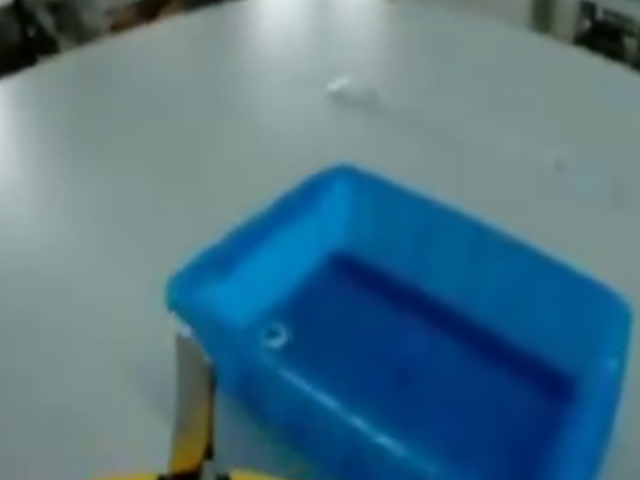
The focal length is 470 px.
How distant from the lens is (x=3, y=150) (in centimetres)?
37.6

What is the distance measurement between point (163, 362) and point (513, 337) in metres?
0.175

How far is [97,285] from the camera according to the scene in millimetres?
246

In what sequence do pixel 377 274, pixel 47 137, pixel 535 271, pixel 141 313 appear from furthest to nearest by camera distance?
pixel 47 137 > pixel 377 274 > pixel 141 313 > pixel 535 271

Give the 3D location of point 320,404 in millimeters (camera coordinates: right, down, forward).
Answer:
(2, 56, 153)

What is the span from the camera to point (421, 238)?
23.5cm

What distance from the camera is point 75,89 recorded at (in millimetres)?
495

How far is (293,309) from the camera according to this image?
24.1 cm

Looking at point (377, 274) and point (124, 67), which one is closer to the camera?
point (377, 274)

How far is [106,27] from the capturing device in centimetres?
186.4

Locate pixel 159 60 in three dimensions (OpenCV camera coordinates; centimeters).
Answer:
(-20.4, -24.3, 56.5)

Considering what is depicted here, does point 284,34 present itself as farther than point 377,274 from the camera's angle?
Yes

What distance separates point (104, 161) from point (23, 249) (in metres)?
0.118

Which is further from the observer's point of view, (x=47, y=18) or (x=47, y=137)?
(x=47, y=18)

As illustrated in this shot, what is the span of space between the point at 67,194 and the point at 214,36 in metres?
0.439

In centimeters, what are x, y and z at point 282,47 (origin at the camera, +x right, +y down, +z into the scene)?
(-4.0, -26.1, 59.7)

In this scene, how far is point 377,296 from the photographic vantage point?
250 mm

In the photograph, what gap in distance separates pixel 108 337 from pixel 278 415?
103 mm

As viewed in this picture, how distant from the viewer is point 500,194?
0.340 m

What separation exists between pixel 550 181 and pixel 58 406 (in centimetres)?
38.7

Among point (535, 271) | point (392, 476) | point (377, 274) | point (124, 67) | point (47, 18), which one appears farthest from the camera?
point (47, 18)

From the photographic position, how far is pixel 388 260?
0.251m

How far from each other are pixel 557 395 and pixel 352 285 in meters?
0.128
